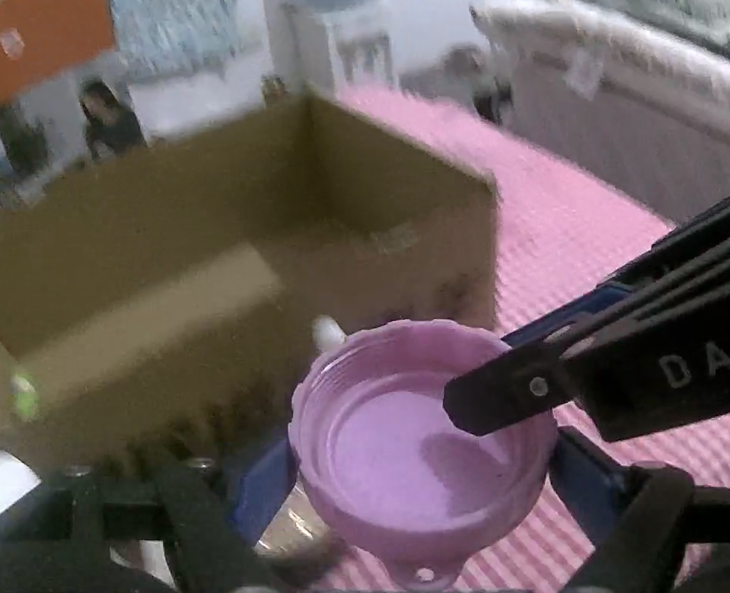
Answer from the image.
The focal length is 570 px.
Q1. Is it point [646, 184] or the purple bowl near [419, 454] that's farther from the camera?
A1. Point [646, 184] is deeper.

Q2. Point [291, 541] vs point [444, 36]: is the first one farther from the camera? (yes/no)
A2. No.

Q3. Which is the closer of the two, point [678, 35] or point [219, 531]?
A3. It's point [219, 531].

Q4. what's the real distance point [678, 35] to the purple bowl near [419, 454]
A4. About 72.9 cm, straight-line.

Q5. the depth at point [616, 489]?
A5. That's 9.8 cm.

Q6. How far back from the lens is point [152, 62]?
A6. 163.9 cm.

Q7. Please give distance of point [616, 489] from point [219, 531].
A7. Roughly 7.3 cm.

